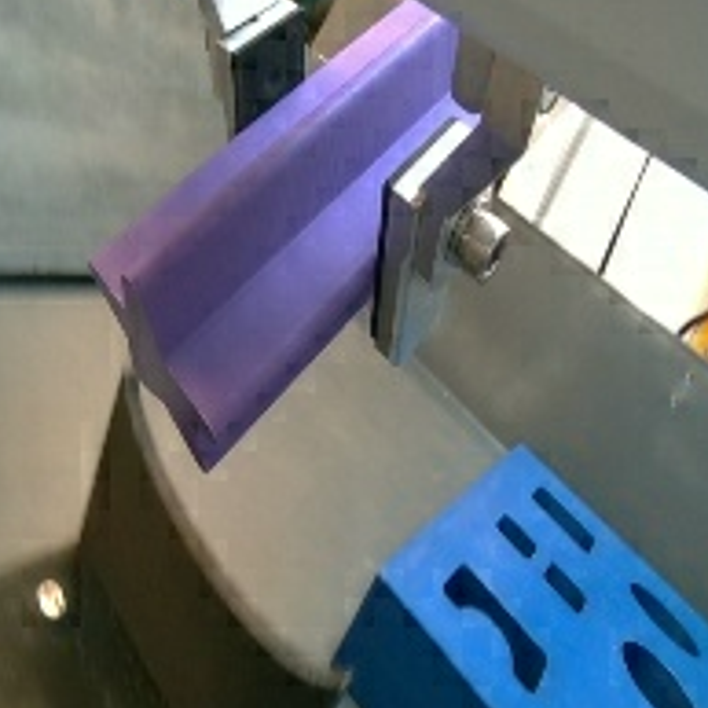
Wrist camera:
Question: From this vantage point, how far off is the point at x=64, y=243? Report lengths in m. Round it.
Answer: approximately 0.37 m

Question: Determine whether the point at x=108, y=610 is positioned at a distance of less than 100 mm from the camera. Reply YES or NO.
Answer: NO

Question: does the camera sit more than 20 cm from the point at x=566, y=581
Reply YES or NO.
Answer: YES

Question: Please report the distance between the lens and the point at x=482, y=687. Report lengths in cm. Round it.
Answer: approximately 24 cm

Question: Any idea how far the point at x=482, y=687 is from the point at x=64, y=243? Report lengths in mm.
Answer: approximately 322 mm

